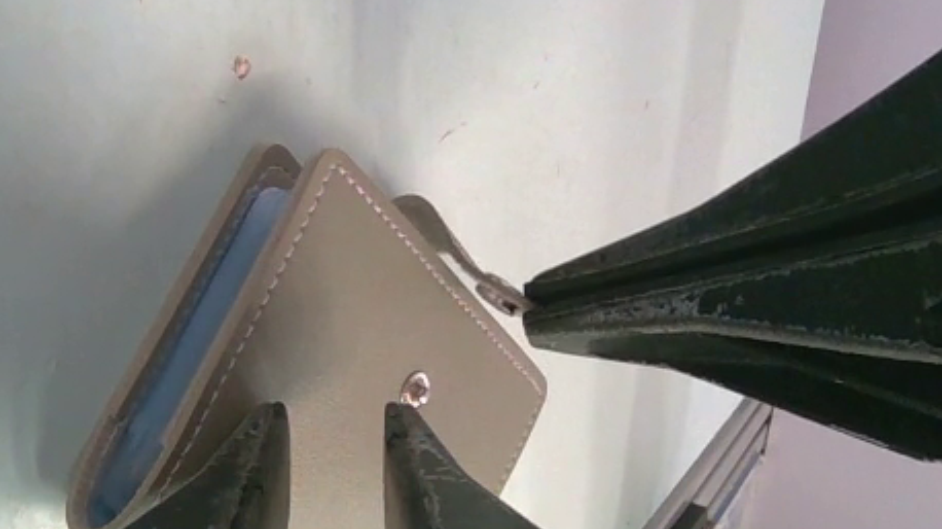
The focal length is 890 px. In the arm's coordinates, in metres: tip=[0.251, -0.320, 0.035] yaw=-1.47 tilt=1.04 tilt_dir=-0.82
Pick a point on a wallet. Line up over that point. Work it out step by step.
Wallet: pixel (321, 318)
Where the gripper would land: (209, 382)
Offset right in the image ~ 0.007 m
Offset up in the image ~ 0.014 m
Image right, in the arm's axes = (cos(yaw), sin(yaw)) = (cos(-1.47), sin(-1.47)) = (0.101, -0.995)
Image up, in the arm's axes = (-sin(yaw), cos(yaw)) = (0.995, 0.101)
Move = offset right * image right + offset up * image up = 0.007 * (0.101, -0.995) + 0.014 * (0.995, 0.101) = (0.015, -0.006) m
Target = tip + move = (0.251, -0.320) + (0.015, -0.006) = (0.266, -0.326) m
Length of the move = sqrt(0.015**2 + (-0.006)**2) = 0.016 m
Already lined up (within 0.02 m)? 0.016 < 0.02, so yes
